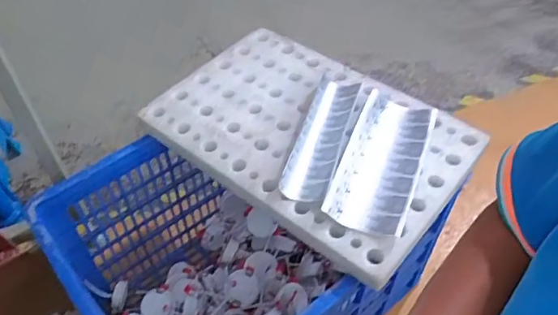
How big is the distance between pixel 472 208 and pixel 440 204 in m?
0.571

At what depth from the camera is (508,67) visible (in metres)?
1.789

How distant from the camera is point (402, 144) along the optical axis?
89.5cm

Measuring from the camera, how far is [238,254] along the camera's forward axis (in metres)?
1.137

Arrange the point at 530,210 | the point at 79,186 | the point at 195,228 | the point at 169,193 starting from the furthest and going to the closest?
the point at 195,228 → the point at 169,193 → the point at 79,186 → the point at 530,210

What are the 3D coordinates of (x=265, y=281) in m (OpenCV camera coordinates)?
(-0.029, 0.264, 1.061)

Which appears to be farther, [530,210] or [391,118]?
[391,118]

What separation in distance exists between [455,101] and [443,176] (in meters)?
0.919

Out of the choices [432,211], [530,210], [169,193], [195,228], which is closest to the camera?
[530,210]

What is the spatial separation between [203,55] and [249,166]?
100.8cm

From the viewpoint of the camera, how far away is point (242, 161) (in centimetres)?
86.7

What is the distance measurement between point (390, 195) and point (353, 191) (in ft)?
0.199

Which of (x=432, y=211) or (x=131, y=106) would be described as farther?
(x=131, y=106)

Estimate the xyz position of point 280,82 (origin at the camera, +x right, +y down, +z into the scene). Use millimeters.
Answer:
(2, -153, 1010)

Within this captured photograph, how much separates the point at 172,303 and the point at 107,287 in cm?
16.4

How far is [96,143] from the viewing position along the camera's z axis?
1.548 metres

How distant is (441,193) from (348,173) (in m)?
0.158

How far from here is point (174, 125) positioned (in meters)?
0.934

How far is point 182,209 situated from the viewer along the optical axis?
115.3 centimetres

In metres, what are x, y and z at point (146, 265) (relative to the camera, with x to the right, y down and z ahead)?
(-0.314, 0.256, 1.174)

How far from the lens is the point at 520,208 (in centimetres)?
34.6

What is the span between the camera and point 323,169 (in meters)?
0.842

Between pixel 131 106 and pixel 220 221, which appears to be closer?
pixel 220 221
